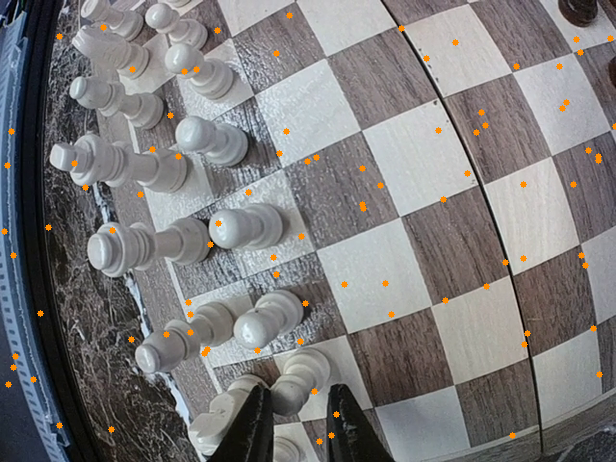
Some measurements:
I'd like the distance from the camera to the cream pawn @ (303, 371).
Roughly 10.1 centimeters

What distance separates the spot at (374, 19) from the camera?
Roughly 9.9 centimeters

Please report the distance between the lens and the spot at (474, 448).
Roughly 9.3 centimeters

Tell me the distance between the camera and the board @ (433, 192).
Roughly 9.7 centimeters

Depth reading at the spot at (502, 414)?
Roughly 9.0 centimeters

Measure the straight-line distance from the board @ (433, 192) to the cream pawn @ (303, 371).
Roughly 7.0 centimeters

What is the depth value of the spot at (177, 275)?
Roughly 12.9 centimeters

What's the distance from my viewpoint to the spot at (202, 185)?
Roughly 12.3 centimeters

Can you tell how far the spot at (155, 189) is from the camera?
Roughly 12.0 centimeters

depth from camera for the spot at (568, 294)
Roughly 8.3 centimeters

